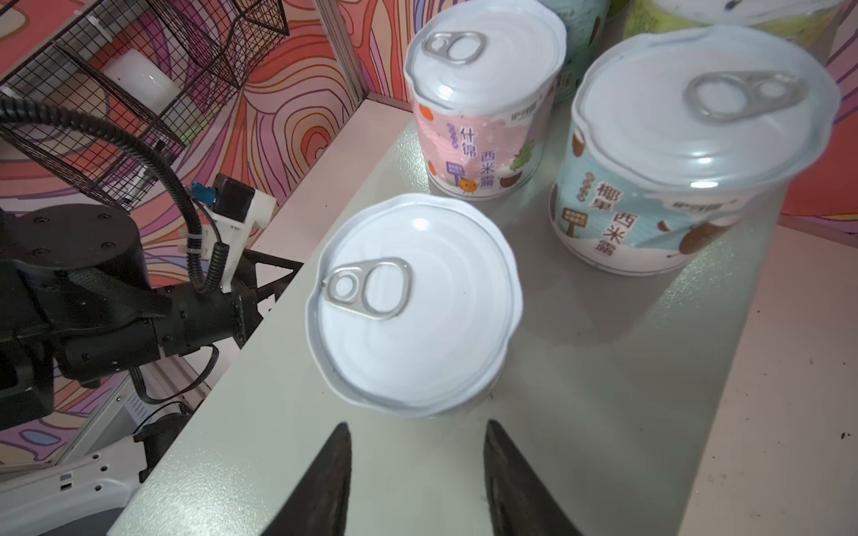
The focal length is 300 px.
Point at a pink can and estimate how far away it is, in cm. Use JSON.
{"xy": [483, 106], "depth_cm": 13.1}
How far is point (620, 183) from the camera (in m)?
0.108
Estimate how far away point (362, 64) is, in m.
0.761
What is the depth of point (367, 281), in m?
0.111
